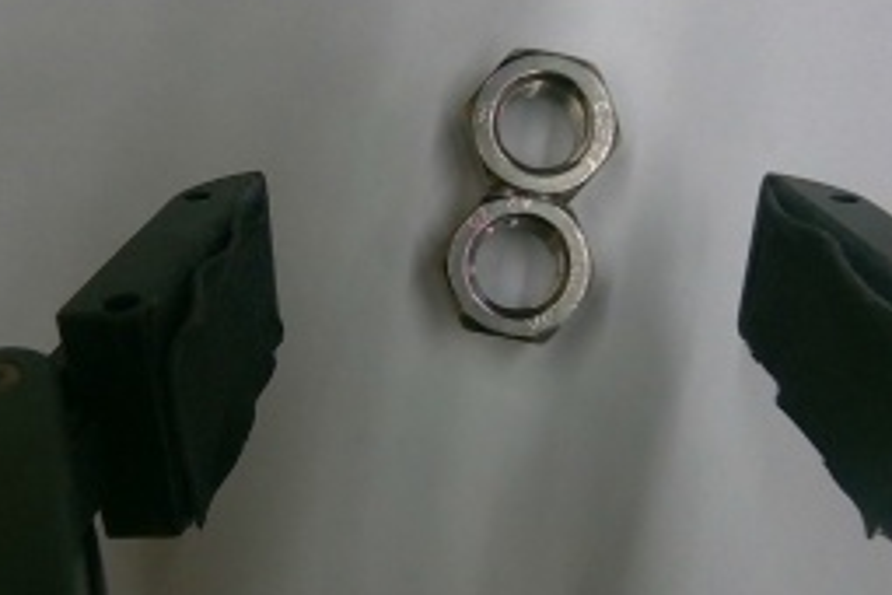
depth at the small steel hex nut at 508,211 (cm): 11.5
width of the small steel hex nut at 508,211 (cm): 2.2
